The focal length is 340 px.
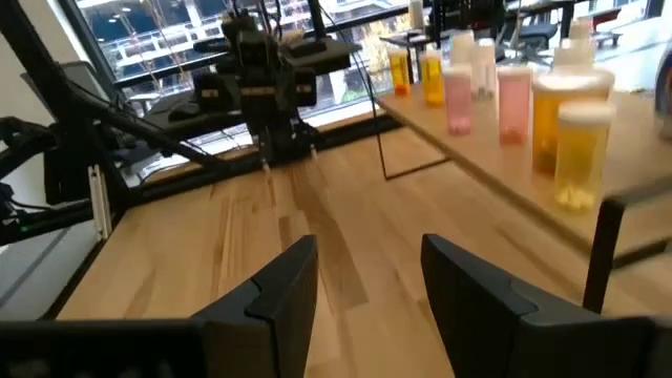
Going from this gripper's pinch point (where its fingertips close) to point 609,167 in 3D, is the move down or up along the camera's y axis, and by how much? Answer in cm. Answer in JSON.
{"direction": "up", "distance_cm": 3.4}

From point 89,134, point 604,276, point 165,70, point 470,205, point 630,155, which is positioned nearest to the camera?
point 604,276

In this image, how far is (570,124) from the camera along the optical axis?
18.5 centimetres

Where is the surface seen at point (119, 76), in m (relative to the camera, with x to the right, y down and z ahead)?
(-2.171, -1.095, 3.266)

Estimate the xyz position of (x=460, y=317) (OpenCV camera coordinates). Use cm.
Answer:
(2.8, 3.0, 8.0)

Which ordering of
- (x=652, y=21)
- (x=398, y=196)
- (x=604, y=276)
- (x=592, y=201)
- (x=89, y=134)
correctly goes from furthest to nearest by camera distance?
(x=652, y=21) → (x=89, y=134) → (x=398, y=196) → (x=592, y=201) → (x=604, y=276)

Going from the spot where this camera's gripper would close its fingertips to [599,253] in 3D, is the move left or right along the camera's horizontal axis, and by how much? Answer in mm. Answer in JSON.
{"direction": "right", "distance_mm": 121}

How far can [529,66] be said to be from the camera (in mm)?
266

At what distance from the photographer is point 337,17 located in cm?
360.9

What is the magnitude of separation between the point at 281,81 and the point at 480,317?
1.717 feet

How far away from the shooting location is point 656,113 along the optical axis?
0.250 meters

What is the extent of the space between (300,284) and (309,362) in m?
0.283

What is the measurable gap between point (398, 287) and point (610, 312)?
194 millimetres

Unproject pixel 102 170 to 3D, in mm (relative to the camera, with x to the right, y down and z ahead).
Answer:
(-475, -36, 665)

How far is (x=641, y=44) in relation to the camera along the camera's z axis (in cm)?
344.7

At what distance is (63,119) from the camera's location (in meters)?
0.607

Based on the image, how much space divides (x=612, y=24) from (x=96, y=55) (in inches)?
222.35

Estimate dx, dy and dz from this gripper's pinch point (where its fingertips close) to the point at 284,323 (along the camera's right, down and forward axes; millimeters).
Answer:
(-22, 7, -45)

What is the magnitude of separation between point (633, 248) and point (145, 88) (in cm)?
396.2

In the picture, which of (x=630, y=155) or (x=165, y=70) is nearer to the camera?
(x=630, y=155)

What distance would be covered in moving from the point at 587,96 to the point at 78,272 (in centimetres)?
68.9

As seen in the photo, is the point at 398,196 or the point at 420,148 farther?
the point at 420,148

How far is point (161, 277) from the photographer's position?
482 millimetres

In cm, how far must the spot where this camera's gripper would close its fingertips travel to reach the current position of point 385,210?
40.4

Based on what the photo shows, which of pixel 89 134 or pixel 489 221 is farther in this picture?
pixel 89 134

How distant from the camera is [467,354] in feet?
0.253

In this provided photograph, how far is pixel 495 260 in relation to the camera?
382mm
